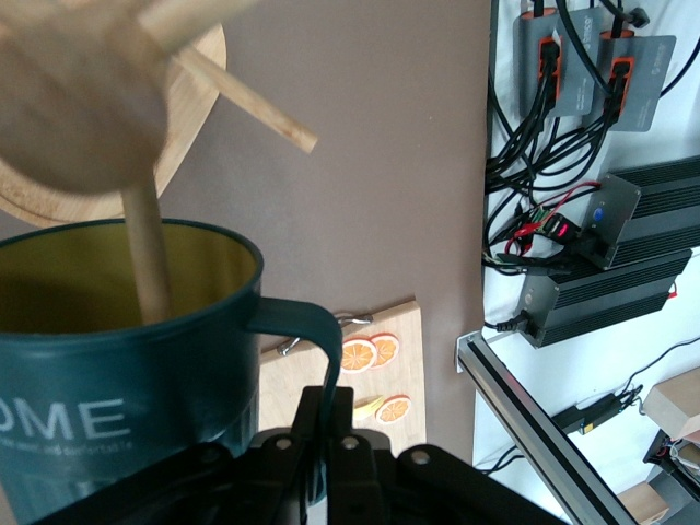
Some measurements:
how far the cup @ (111, 373) from the spot at (595, 438)

About 123.0 cm.

how far is it the spot at (348, 365) to the tree @ (82, 104)

About 46.5 cm.

i need the depth for the spot at (348, 365)

About 52.6 cm.

Depth check: is the tree @ (82, 104) in front of the spot at (301, 168) from the camera's point of view? Answer yes or no.

Yes.

Please determine whether the spot at (595, 438) is closer to the camera than the spot at (453, 492). Answer yes or no.

No.

